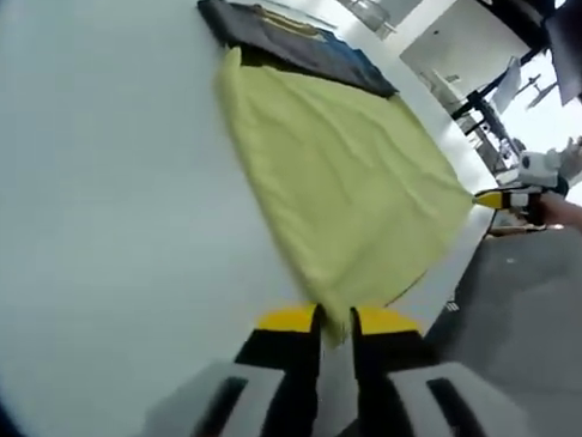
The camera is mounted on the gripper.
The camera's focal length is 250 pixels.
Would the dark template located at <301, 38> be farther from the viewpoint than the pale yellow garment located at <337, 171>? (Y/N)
Y
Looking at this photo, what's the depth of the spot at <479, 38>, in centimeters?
That's 284.7 centimeters.
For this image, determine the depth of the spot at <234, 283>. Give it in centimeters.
11.7 centimeters from the camera.
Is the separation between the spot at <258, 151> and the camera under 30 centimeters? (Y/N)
Y
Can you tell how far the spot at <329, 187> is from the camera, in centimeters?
The spot at <329, 187> sits about 18.1 centimeters away.
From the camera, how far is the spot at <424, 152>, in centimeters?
Estimated at 32.5 centimeters.
